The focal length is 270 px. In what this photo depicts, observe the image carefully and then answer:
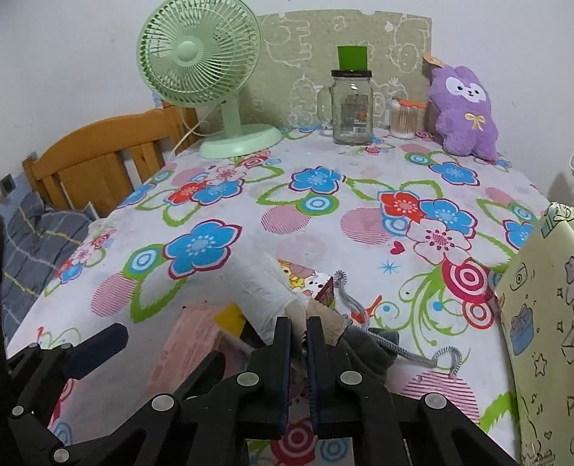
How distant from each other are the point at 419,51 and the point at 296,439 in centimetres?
66.5

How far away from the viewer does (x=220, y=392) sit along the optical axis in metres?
0.067

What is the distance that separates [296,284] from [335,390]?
116 mm

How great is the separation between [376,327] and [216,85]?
1.351 ft

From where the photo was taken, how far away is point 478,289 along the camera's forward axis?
7.20 inches

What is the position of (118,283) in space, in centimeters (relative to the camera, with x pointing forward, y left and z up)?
(23.9, 17.5, -4.8)

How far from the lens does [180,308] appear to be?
20.6cm

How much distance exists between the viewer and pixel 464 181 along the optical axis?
335 millimetres

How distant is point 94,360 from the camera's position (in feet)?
0.387

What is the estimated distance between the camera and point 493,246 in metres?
0.220

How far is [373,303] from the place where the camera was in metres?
0.190

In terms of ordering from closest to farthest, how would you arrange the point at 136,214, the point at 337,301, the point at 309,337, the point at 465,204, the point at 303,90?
the point at 309,337 < the point at 337,301 < the point at 465,204 < the point at 136,214 < the point at 303,90

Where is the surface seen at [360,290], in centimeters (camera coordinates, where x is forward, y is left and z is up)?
(20.3, -5.7, -4.4)

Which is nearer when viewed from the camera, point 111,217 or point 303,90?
point 111,217

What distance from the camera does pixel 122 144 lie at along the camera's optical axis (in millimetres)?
664

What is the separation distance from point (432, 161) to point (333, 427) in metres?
0.443

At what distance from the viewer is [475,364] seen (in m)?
0.133

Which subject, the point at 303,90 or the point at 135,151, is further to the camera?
the point at 135,151

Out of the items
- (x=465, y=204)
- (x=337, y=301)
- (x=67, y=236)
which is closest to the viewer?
(x=337, y=301)

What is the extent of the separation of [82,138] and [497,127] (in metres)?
1.188

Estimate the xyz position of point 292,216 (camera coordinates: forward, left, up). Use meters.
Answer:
(0.295, -0.006, 0.018)

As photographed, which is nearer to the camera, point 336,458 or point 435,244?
point 336,458

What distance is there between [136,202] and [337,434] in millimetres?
431
